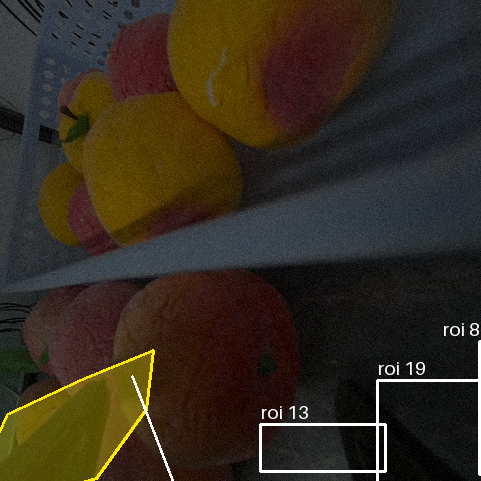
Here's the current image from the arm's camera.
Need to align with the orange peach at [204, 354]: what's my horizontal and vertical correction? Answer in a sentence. Correction is 0.2 in to the left and 1.1 in up.
